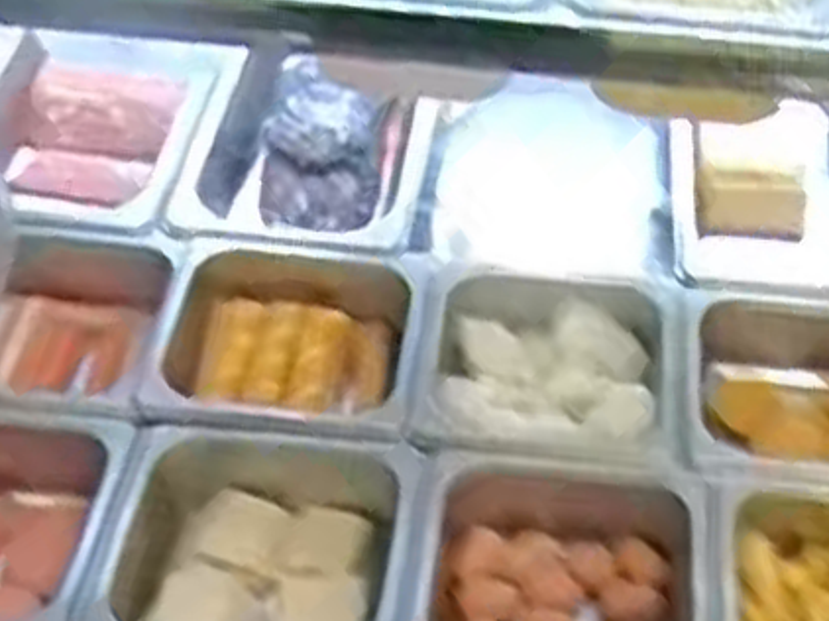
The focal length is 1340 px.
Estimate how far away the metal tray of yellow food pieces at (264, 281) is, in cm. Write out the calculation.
Endpoints: (158, 323), (414, 357)
True size ≈ 17.7 cm
Apparent size = sqrt((414 - 158)^2 + (357 - 323)^2) = 258 px
Depth = focal length * true size / apparent size = 1340 * 17.7 / 258 = 91.9 cm
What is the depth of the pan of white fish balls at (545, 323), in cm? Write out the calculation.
Endpoints: (421, 368), (667, 368)
True size ≈ 16.7 cm
Apparent size = 667 - 421 = 246 px
Depth = focal length * true size / apparent size = 1340 * 16.7 / 246 = 91.0 cm
